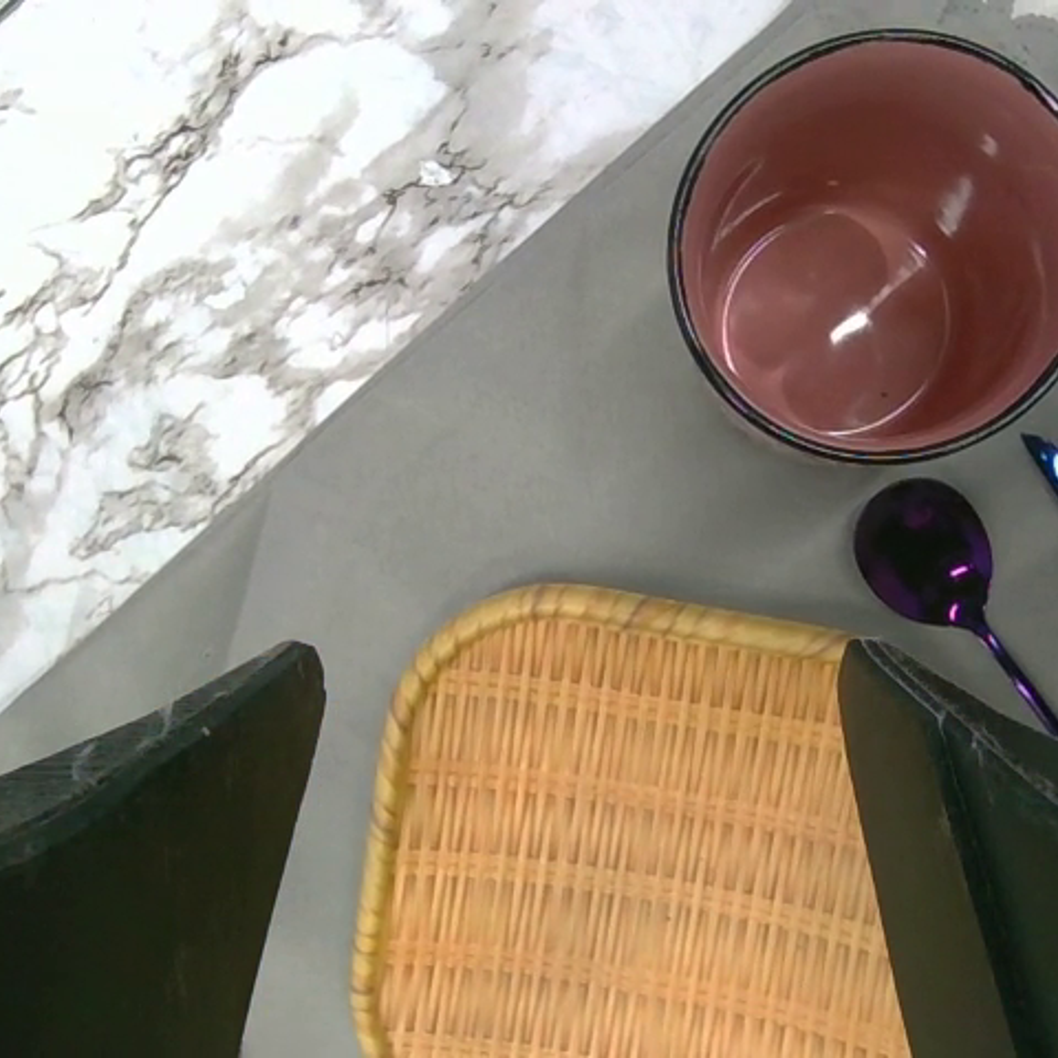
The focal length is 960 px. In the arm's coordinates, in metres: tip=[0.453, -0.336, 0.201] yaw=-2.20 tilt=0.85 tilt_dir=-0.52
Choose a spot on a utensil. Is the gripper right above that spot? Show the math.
Utensil: pixel (922, 545)
Where the gripper would land: (663, 583)
Offset right in the image ≈ 0.080 m
Offset up in the image ≈ 0.014 m
Image right, in the arm's axes = (cos(yaw), sin(yaw)) = (cos(-2.20), sin(-2.20)) = (-0.589, -0.808)
Image up, in the arm's axes = (-sin(yaw), cos(yaw)) = (0.808, -0.589)
Move = offset right · image right + offset up · image up = 0.080 · (-0.589, -0.808) + 0.014 · (0.808, -0.589) = (-0.036, -0.073) m
Target = tip + move = (0.453, -0.336) + (-0.036, -0.073) = (0.417, -0.409) m
Distance to move = √((-0.036)² + (-0.073)²) = 0.081 m
Lined up (within 0.02 m)? 0.081 ≥ 0.02, so no
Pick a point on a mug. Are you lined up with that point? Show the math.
Mug: pixel (911, 230)
Where the gripper would land: (663, 583)
Offset right in the image ≈ 0.077 m
Offset up in the image ≈ 0.110 m
Image right, in the arm's axes = (cos(yaw), sin(yaw)) = (cos(-2.20), sin(-2.20)) = (-0.589, -0.808)
Image up, in the arm's axes = (-sin(yaw), cos(yaw)) = (0.808, -0.589)
Move = offset right · image right + offset up · image up = 0.077 · (-0.589, -0.808) + 0.110 · (0.808, -0.589) = (0.044, -0.127) m
Target = tip + move = (0.453, -0.336) + (0.044, -0.127) = (0.497, -0.463) m
Distance to move = √(0.044² + (-0.127)²) = 0.134 m
Lined up (within 0.02 m)? 0.134 ≥ 0.02, so no
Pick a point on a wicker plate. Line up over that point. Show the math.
Wicker plate: pixel (618, 893)
Where the gripper would land: (663, 583)
Offset right in the image ≈ -0.015 m
Offset up in the image ≈ -0.105 m
Image right, in the arm's axes = (cos(yaw), sin(yaw)) = (cos(-2.20), sin(-2.20)) = (-0.589, -0.808)
Image up, in the arm's axes = (-sin(yaw), cos(yaw)) = (0.808, -0.589)
Move = offset right · image right + offset up · image up = -0.015 · (-0.589, -0.808) + (-0.105) · (0.808, -0.589) = (-0.076, 0.074) m
Target = tip + move = (0.453, -0.336) + (-0.076, 0.074) = (0.377, -0.262) m
Distance to move = √((-0.076)² + 0.074²) = 0.106 m
Lined up before the move (within 0.02 m)? 0.106 ≥ 0.02, so no
